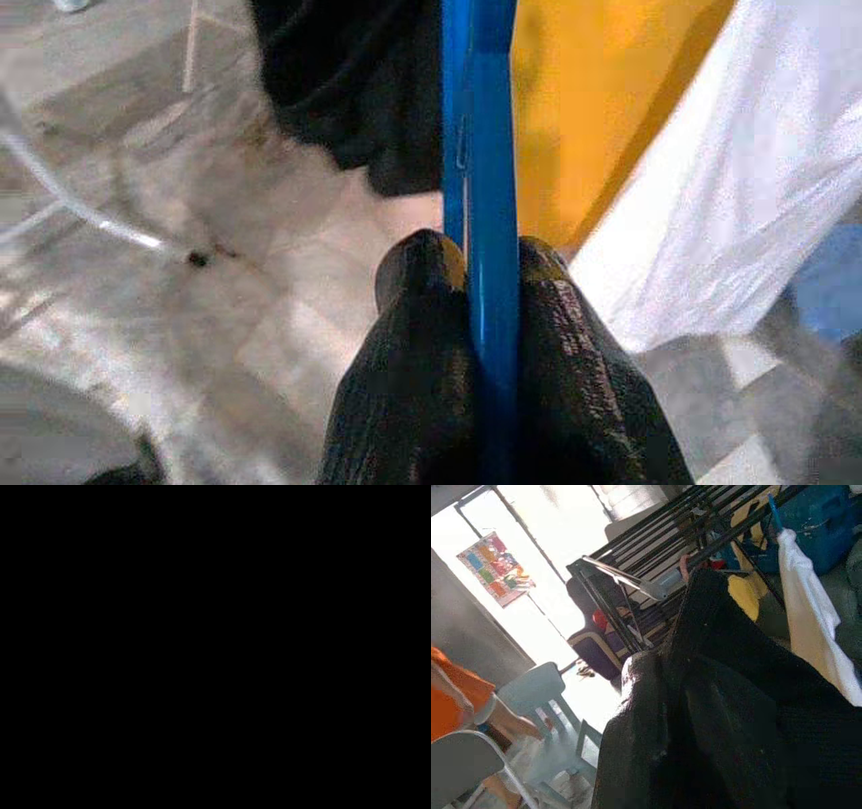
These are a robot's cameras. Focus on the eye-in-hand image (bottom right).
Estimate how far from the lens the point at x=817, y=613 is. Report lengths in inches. 16 in
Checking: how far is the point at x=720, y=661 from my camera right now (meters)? 0.09 m
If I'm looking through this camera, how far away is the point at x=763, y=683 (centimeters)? 10 cm
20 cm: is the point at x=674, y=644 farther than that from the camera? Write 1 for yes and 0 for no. 0
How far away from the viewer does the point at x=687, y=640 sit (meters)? 0.07 m
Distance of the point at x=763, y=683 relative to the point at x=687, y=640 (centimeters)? 4 cm
